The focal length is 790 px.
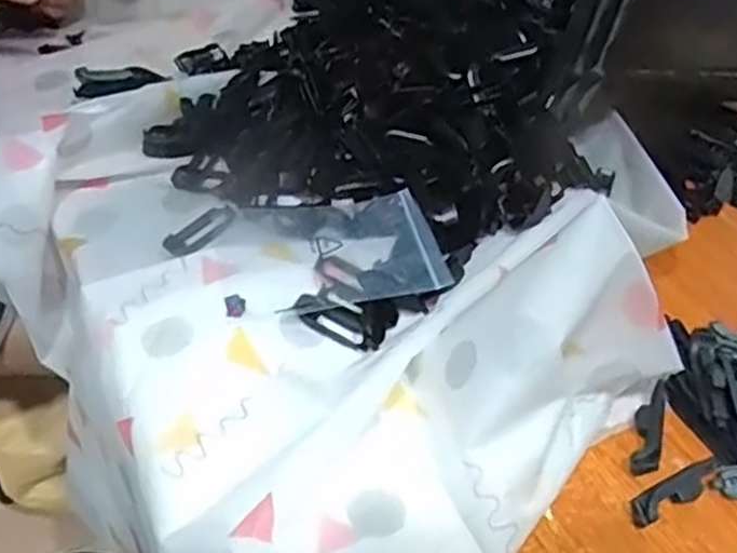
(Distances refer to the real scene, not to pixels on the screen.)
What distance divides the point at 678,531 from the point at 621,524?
0.032m

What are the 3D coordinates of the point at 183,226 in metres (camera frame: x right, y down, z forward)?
(-0.132, -0.036, 0.570)

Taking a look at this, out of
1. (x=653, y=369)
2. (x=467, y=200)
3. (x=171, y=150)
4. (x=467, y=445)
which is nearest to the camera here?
(x=467, y=445)

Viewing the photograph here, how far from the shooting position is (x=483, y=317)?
0.443 meters

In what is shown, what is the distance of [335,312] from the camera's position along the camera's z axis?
0.532m

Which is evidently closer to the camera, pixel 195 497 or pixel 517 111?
pixel 195 497

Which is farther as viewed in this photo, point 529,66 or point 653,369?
point 529,66

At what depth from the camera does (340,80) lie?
0.687 meters

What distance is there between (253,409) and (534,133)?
0.330 meters

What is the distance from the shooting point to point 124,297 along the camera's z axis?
53.4 centimetres

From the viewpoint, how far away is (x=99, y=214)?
23.21 inches

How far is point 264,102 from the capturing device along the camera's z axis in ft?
2.178

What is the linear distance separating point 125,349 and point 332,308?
0.443ft

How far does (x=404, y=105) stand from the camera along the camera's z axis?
0.686 meters

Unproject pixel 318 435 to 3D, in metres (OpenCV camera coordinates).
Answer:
(-0.028, 0.090, 0.452)

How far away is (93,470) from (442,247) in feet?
2.083

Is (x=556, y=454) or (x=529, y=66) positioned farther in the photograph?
(x=529, y=66)

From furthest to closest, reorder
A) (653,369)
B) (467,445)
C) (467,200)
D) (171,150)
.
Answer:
(171,150)
(467,200)
(653,369)
(467,445)

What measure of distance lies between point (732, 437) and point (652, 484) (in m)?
0.057

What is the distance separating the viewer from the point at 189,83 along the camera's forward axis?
65.9 centimetres

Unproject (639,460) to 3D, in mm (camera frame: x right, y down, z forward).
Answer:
(162, 110, 474)

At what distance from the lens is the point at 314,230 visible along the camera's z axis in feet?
1.882

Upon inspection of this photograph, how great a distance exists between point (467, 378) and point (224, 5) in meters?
0.563
